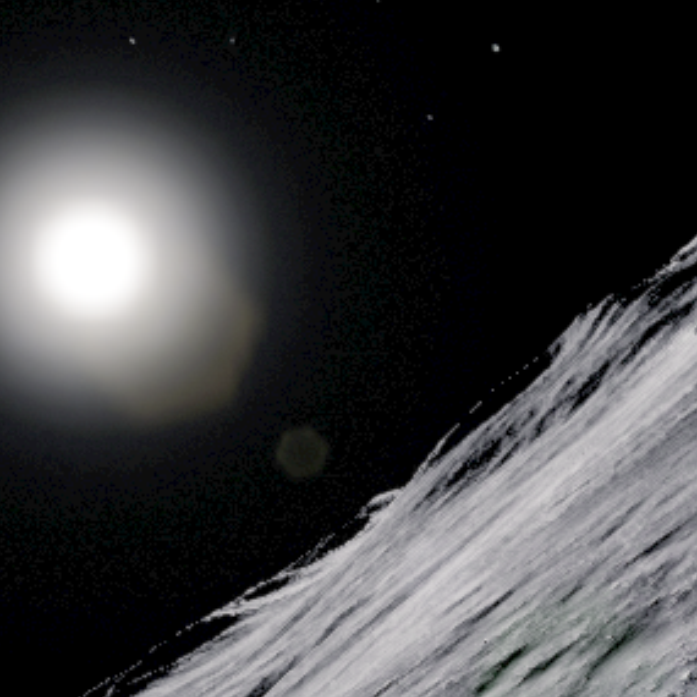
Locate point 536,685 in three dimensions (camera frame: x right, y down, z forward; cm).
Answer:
(184, 329, 707)

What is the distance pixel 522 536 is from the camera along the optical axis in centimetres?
1754

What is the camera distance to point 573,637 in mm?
7710

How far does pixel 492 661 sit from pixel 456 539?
61376mm

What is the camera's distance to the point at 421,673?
36.1 feet

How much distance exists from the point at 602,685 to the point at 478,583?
977cm

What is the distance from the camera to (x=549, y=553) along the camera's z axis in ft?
42.3

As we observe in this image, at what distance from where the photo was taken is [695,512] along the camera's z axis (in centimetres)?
894

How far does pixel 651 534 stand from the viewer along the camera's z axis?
937 centimetres

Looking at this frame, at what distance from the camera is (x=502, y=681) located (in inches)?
313

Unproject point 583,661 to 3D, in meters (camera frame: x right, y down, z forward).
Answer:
(2.21, 2.94, 6.85)

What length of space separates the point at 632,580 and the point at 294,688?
51.5 m

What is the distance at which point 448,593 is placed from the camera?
18106mm

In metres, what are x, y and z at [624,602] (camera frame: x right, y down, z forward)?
(2.84, 2.63, 7.61)

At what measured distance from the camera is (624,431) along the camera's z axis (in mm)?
23014

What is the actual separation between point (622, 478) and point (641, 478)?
1.48 metres
